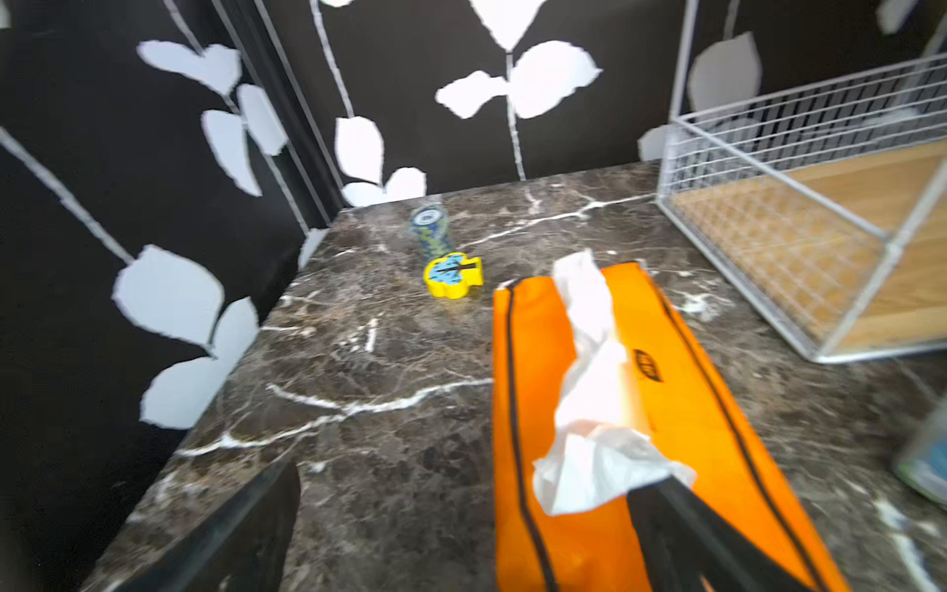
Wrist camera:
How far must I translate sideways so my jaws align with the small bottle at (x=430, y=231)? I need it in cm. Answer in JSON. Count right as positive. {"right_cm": -3.3}
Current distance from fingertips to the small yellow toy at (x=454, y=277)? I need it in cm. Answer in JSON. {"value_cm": 22.2}
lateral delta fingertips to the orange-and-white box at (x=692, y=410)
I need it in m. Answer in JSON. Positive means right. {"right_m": 0.081}
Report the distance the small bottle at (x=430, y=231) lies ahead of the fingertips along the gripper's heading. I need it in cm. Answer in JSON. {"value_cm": 24.4}
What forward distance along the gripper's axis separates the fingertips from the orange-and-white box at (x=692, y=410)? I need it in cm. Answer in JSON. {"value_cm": 2.5}
